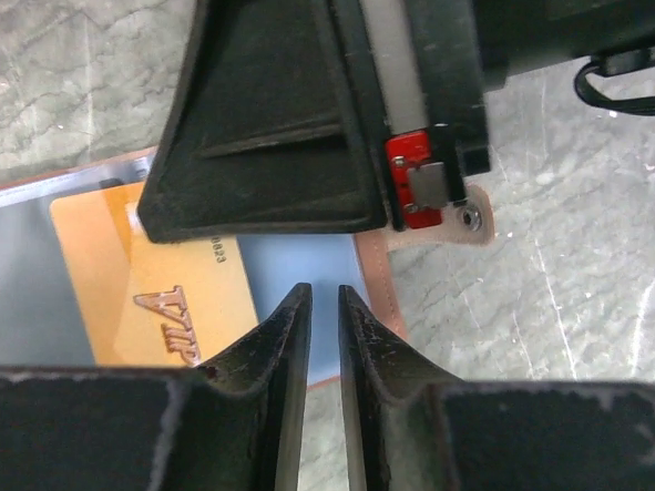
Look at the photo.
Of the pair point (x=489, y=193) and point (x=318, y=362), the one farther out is point (x=489, y=193).
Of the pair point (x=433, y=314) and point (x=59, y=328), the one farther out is point (x=433, y=314).
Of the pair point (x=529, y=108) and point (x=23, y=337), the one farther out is point (x=529, y=108).
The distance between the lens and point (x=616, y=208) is 0.210 meters.
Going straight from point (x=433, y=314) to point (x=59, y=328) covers 0.143 meters.
